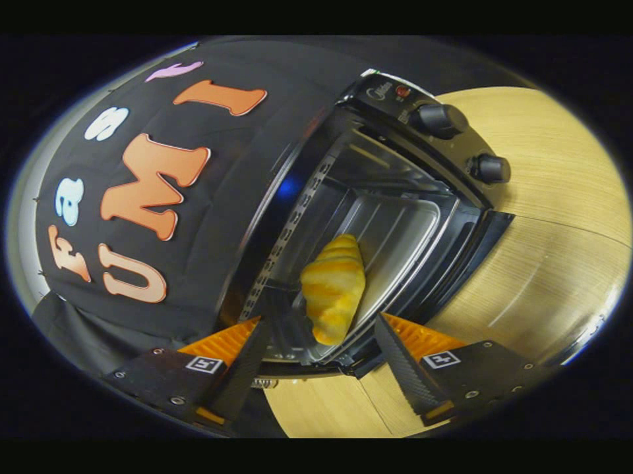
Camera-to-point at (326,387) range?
0.249 m
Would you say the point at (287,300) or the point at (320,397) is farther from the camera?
the point at (287,300)
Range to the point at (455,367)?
0.061 m
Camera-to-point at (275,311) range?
0.312 m
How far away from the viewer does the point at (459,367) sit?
0.059 m
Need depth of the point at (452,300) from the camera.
0.167 m
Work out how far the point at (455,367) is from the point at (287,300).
0.323 m
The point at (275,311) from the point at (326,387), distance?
0.162 m
